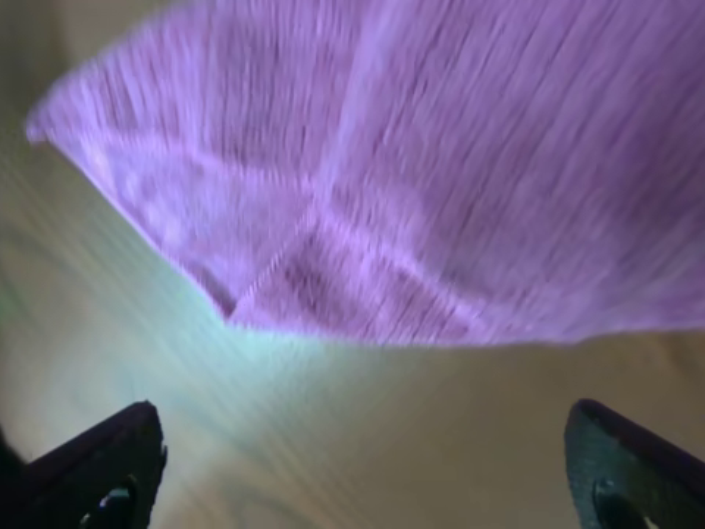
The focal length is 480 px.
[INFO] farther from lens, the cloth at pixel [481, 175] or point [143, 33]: Point [143, 33]
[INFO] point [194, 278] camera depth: 0.220 meters
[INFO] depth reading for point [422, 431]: 0.205 meters
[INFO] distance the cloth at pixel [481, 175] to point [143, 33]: 0.142 meters
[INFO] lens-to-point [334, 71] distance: 0.163 meters
